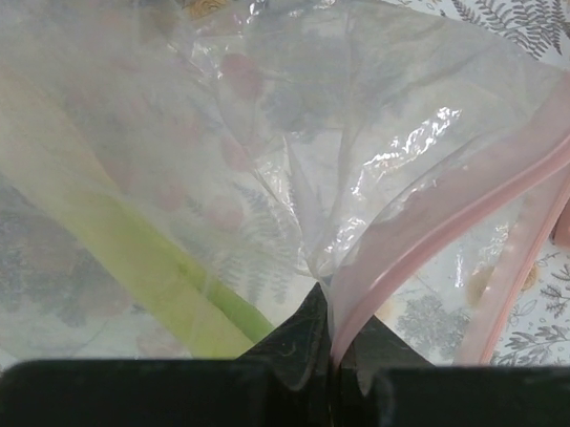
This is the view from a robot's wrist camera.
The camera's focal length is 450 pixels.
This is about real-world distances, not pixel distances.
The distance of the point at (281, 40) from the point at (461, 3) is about sixteen centimetres.
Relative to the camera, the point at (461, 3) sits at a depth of thirty-six centimetres.
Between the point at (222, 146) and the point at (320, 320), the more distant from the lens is the point at (222, 146).
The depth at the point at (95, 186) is thirty-two centimetres.
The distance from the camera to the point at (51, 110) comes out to thirty-one centimetres.
